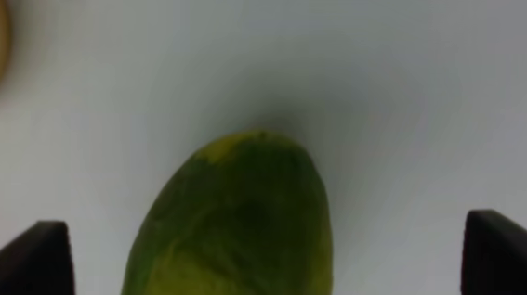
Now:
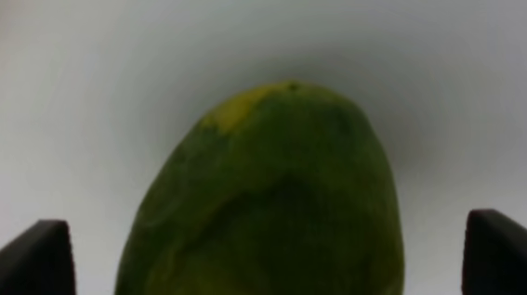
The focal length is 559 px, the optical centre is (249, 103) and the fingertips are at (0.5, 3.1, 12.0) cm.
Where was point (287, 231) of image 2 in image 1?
[246, 235]
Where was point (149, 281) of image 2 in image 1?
[153, 266]
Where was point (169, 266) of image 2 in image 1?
[169, 254]
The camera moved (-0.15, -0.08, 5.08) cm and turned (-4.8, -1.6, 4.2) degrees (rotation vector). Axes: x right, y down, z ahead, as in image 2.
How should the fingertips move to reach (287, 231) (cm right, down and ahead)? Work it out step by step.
Match in image 1: (246, 235)
Lens distortion: small
Corrected for the turn = (246, 235) rotated by (4.8, 1.6, -4.2) degrees = (269, 186)
Shift in y = 186 - 231 = -45 px
Pixels from centre = 186 - 103 = 83 px
Depth = (focal length * move down - pixels from centre * move ahead) / shift = (559 * (-0.08) - 83 * 5.08) / (-45) = (-44.72 - 421.64) / (-45) = -466.36 / (-45) = 10.4 cm
Right of the camera = (x - centre x) * depth / focal length = (287 - 249) * 10.4 / 559 = 0.7 cm
Down from the camera = (y - centre y) * depth / focal length = (231 - 103) * 10.4 / 559 = 2.4 cm
From the fingertips = (right, down, depth) - fingertips = (0.7, 2.4, 10.4) - (0.5, 3.1, 12.0) = (0.2, -0.7, -1.6) cm
Between the fingers? maybe
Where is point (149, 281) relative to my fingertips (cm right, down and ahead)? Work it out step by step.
Match in image 1: (153, 266)
Lens distortion: small
Corrected for the turn = (153, 266) rotated by (4.8, 1.6, -4.2) degrees = (181, 222)
Shift in y = 222 - 281 = -59 px
Pixels from centre = 222 - 103 = 119 px
Depth = (focal length * move down - pixels from centre * move ahead) / shift = (559 * (-0.08) - 119 * 5.08) / (-59) = (-44.72 - 604.52) / (-59) = -649.24 / (-59) = 11.0 cm
Right of the camera = (x - centre x) * depth / focal length = (149 - 249) * 11.0 / 559 = -2.0 cm
Down from the camera = (y - centre y) * depth / focal length = (281 - 103) * 11.0 / 559 = 3.5 cm
From the fingertips = (right, down, depth) - fingertips = (-2.0, 3.5, 11.0) - (0.5, 3.1, 12.0) = (-2.5, 0.4, -1.0) cm
Between the fingers? maybe
